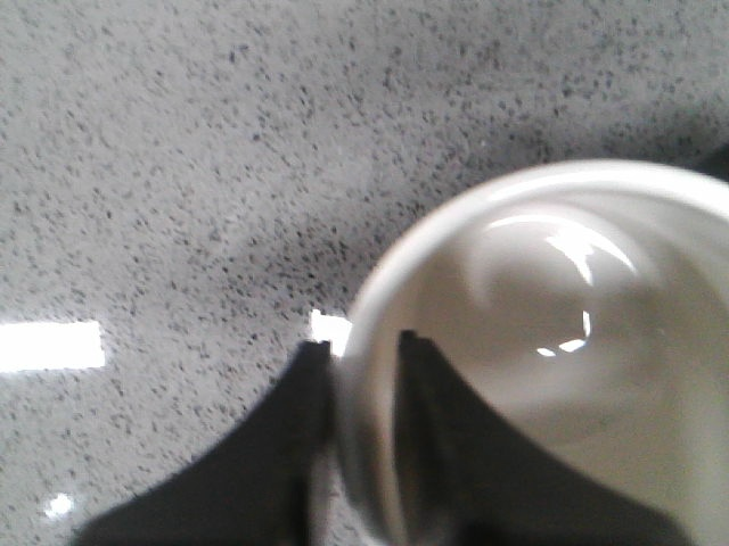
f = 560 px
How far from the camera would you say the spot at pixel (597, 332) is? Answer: Approximately 6.7 inches.
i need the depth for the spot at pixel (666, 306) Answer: Its depth is about 6.0 inches.
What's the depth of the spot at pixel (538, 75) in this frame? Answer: 7.0 inches.
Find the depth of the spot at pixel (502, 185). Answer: Its depth is about 4.2 inches.
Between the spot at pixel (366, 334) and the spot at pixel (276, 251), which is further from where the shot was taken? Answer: The spot at pixel (276, 251), it's more distant.
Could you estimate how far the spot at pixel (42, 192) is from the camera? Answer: 8.3 inches or so.
